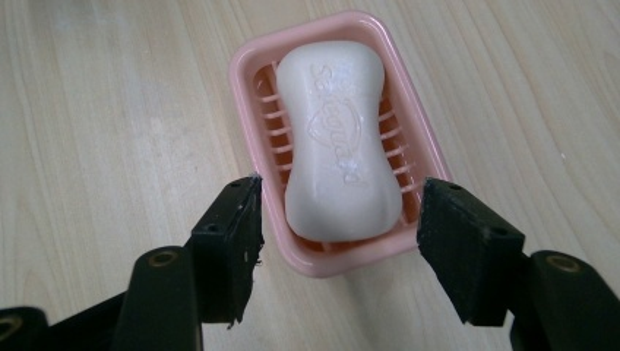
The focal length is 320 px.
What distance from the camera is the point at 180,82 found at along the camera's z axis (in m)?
0.192

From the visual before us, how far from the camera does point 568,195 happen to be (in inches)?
6.73

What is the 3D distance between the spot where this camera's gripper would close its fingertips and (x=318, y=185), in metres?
0.020

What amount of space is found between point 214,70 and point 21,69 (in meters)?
0.123

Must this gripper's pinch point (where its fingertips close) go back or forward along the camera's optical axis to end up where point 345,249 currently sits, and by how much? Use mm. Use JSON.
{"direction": "forward", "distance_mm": 30}

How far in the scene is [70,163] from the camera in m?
0.185

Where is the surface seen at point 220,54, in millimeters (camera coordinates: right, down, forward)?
(-55, -75, 195)

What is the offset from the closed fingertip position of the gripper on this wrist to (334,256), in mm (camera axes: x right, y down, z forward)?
(2, 27, 28)

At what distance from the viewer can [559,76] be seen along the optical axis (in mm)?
183

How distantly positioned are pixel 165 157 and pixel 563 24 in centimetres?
24.9

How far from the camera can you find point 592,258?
0.541 feet

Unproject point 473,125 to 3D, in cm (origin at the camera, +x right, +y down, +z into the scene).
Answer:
(9.4, -2.9, 18.0)

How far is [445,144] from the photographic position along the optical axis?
0.586 feet

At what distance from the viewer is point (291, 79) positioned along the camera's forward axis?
0.141m

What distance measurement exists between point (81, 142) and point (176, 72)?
70mm

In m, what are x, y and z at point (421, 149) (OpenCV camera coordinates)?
(0.054, -0.013, 0.150)

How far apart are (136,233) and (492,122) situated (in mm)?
210

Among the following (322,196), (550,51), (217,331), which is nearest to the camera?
(322,196)

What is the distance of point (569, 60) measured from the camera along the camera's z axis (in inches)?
7.28

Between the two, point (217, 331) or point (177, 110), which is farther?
point (177, 110)

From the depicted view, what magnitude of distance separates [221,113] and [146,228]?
7.8 centimetres

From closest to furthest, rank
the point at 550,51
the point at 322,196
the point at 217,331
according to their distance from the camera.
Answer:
the point at 322,196
the point at 217,331
the point at 550,51

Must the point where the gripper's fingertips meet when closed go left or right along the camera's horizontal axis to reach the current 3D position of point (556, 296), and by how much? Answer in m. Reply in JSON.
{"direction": "right", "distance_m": 0.035}

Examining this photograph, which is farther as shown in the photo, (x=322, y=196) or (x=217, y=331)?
(x=217, y=331)

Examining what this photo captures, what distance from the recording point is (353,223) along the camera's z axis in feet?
0.429

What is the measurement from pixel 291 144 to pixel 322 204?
38mm

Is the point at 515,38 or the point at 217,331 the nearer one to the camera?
the point at 217,331
